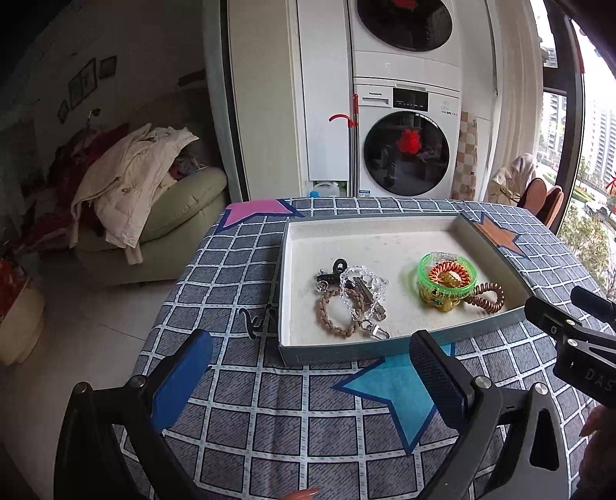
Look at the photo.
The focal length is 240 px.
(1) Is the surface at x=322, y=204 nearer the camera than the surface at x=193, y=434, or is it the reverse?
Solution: the surface at x=193, y=434
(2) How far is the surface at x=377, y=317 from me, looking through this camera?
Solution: 232 mm
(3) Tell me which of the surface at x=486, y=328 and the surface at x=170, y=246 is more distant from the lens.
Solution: the surface at x=170, y=246
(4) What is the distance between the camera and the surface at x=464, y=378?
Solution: 64 mm
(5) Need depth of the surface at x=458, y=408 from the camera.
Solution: 56 mm
